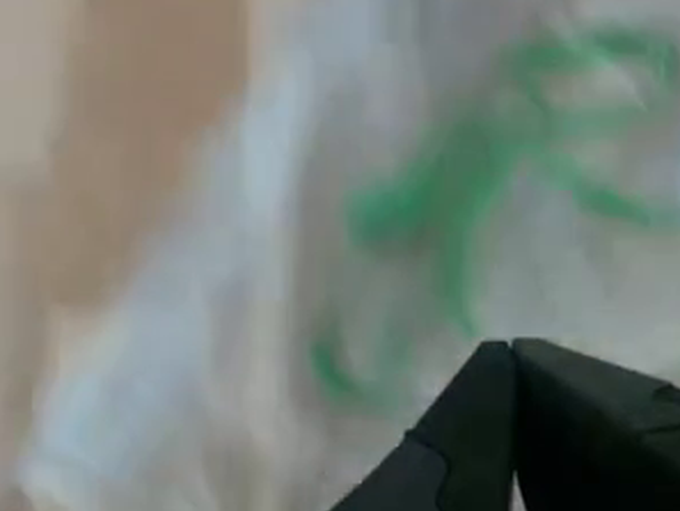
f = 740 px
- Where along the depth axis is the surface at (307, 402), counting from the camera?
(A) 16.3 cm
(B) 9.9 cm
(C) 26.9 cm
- A
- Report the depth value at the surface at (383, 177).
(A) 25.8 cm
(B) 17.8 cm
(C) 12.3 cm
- B
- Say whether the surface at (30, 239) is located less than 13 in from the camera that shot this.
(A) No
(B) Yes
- B
